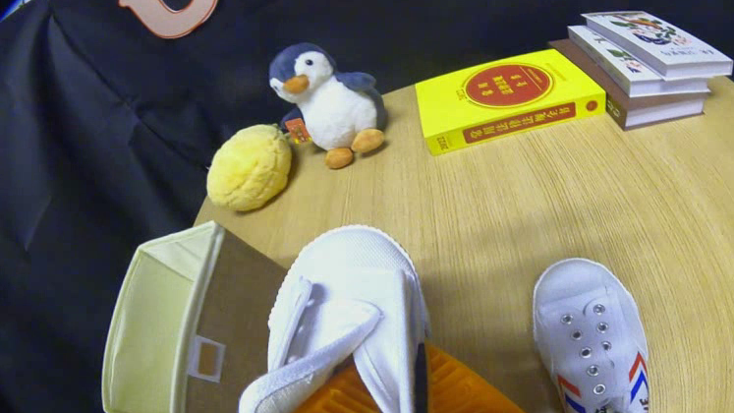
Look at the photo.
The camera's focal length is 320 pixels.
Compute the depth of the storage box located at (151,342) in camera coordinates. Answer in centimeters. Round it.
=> 30 centimeters
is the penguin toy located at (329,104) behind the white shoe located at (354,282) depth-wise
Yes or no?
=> Yes
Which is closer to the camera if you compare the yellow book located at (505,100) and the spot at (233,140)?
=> The yellow book located at (505,100)
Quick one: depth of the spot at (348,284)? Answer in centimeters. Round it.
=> 15 centimeters
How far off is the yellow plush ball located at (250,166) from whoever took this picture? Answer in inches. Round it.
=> 19 inches
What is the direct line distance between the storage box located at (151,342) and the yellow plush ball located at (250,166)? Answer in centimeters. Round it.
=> 33 centimeters
